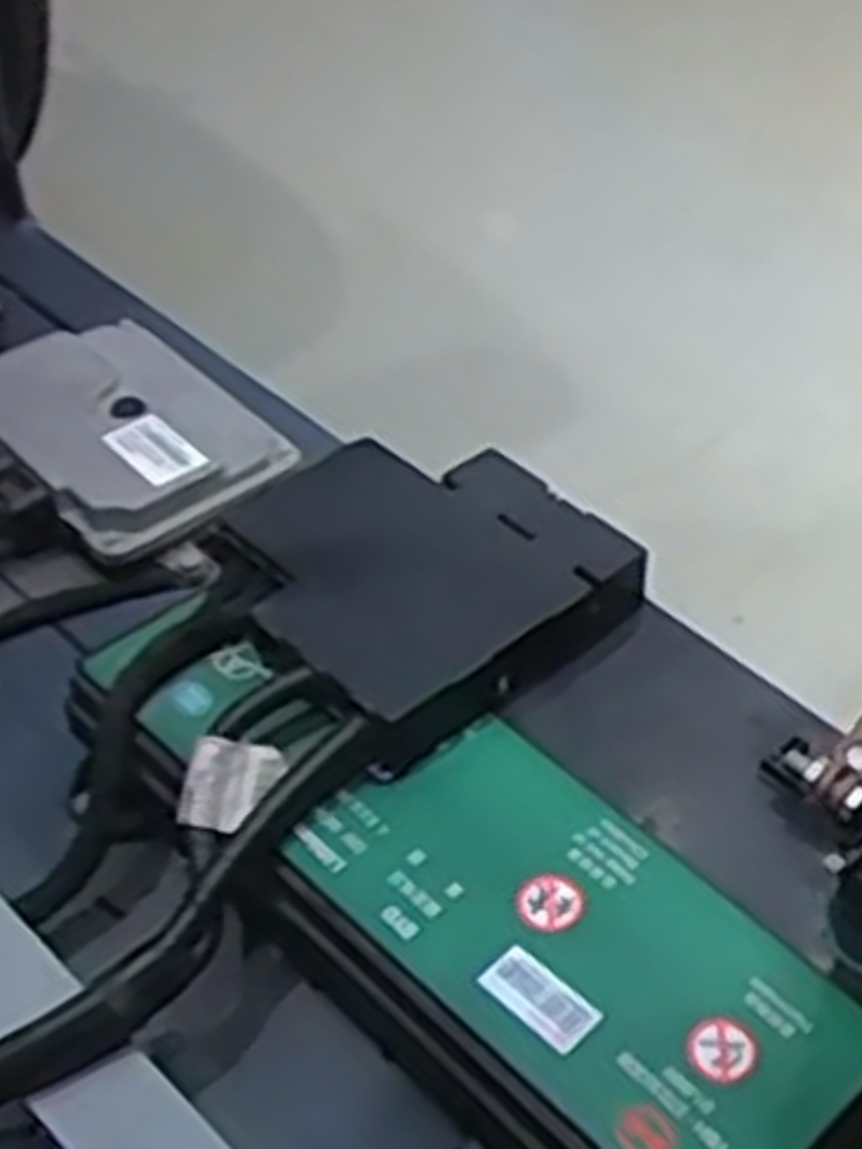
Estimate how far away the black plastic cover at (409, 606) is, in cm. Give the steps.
Edge pixels: (225, 523), (643, 590)
Physical span ≈ 18.1 cm
Apparent span = √((643 − 225)² + (590 − 523)²) = 423 px
Focal length ≈ 1600 px
Distance from the camera = focal length × physical span ÷ apparent span = 1600 × 18.1 ÷ 423 = 68.5 cm
